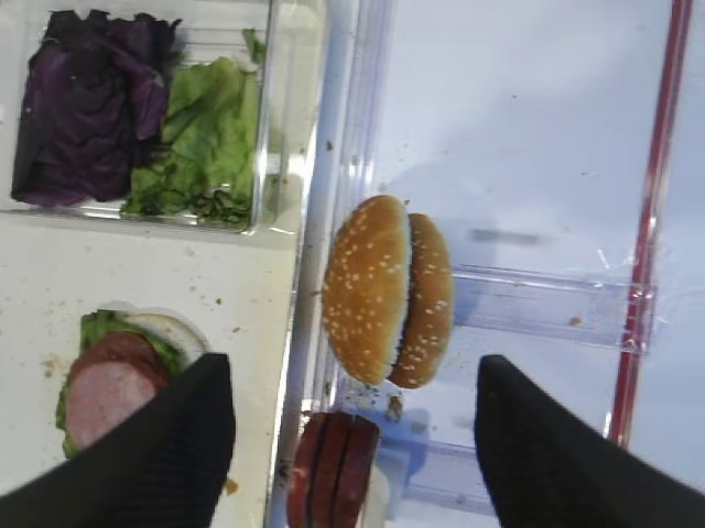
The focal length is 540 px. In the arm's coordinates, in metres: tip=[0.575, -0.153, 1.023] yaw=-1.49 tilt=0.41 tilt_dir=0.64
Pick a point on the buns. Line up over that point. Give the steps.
Buns: pixel (388, 288)
Spot straight below the gripper: (415, 313)
Error right in the picture ≈ -0.011 m
Error up in the picture ≈ 0.012 m
Picture right, in the arm's axes = (cos(yaw), sin(yaw)) = (cos(-1.49), sin(-1.49)) = (0.081, -0.997)
Picture up, in the arm's axes = (-sin(yaw), cos(yaw)) = (0.997, 0.081)
Move = error right × picture right + error up × picture up = -0.011 × (0.081, -0.997) + 0.012 × (0.997, 0.081) = (0.011, 0.012) m
New position = tip + move = (0.575, -0.153) + (0.011, 0.012) = (0.586, -0.141) m
Distance to move = √(0.011² + 0.012²) = 0.016 m
Lined up already (within 0.02 m)? 0.016 < 0.02, so yes
